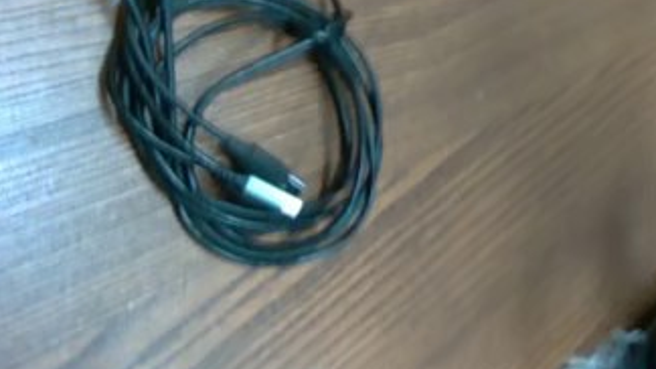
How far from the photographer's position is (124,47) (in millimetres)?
320

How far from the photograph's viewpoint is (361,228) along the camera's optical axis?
15.26 inches

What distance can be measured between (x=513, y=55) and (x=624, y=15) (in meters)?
0.162

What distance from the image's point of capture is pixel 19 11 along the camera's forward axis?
1.019ft

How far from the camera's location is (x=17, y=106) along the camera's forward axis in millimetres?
307

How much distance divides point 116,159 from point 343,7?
0.158 m

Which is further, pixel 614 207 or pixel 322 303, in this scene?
pixel 614 207

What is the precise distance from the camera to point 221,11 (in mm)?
358

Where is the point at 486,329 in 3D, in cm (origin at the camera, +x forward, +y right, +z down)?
(42.8, 10.6, 9.7)

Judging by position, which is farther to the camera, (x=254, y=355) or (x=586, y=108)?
(x=586, y=108)

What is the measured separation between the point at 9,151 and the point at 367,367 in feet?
0.687

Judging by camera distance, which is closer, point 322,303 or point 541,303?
point 322,303

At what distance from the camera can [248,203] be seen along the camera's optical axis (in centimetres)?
34.5

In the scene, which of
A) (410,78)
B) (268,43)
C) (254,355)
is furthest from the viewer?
(410,78)

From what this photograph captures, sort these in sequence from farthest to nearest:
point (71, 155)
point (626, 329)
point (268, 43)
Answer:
point (626, 329)
point (268, 43)
point (71, 155)

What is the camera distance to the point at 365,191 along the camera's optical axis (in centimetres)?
37.2

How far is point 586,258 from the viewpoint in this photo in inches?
19.19

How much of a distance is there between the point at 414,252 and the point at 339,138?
0.084 meters

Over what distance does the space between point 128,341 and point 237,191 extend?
0.275ft

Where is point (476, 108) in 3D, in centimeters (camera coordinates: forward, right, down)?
(44.5, 10.3, -5.2)

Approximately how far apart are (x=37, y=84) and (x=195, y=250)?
0.331ft

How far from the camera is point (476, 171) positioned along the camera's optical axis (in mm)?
439

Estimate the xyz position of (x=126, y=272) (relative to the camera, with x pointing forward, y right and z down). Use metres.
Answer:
(0.321, -0.090, 0.040)
